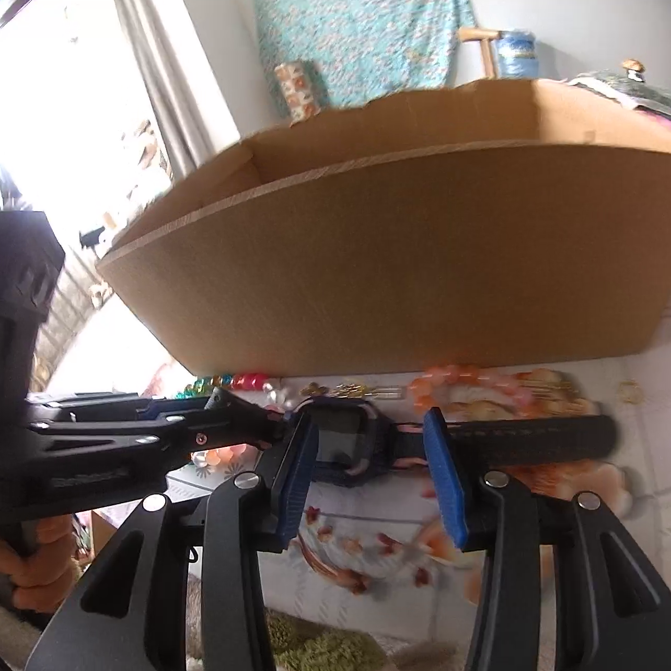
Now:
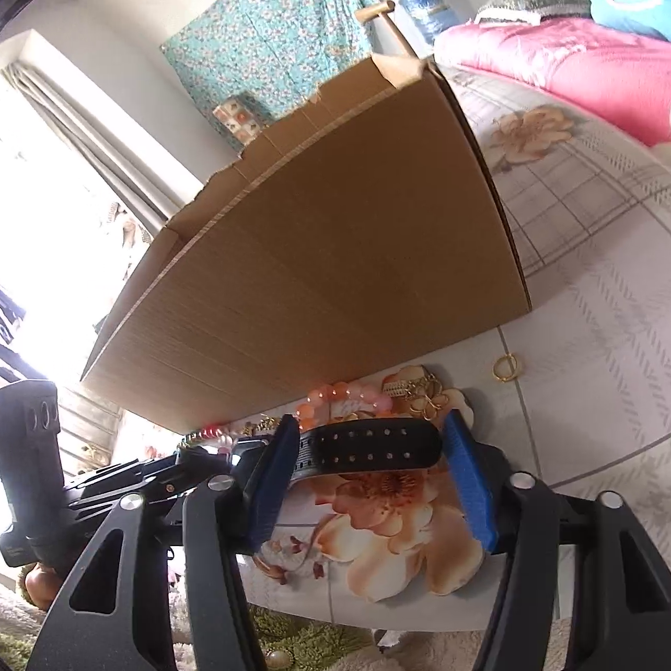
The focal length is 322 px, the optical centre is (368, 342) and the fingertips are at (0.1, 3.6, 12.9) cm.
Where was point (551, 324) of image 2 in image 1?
[659, 367]
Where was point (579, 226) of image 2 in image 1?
out of view
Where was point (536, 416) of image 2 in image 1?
[653, 436]
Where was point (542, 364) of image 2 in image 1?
[654, 396]
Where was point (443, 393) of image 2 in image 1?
[576, 401]
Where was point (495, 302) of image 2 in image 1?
[621, 336]
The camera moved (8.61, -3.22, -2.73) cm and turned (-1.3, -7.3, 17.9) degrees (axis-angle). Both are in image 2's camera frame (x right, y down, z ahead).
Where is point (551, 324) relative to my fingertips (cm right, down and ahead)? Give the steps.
Match in image 1: (659, 367)
Lens distortion: too large to triangulate
Estimated depth: about 12.5 cm
Right of the camera: about 8.0 cm
Down from the camera: about -0.8 cm
Offset = (right, down, depth) - fingertips = (8.0, -0.8, 12.5) - (0.1, 3.6, 12.9) = (7.9, -4.4, -0.4) cm
Would closing now pinch that exact spot? no
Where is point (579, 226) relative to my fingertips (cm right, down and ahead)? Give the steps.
Match in image 1: out of view, so can't triangulate
Estimated depth: about 13.0 cm
Right of the camera: about 10.7 cm
Down from the camera: about -5.9 cm
Offset = (right, down, depth) - fingertips = (10.7, -5.9, 13.0) - (0.1, 3.6, 12.9) = (10.6, -9.5, 0.1) cm
Would closing now pinch that exact spot? no
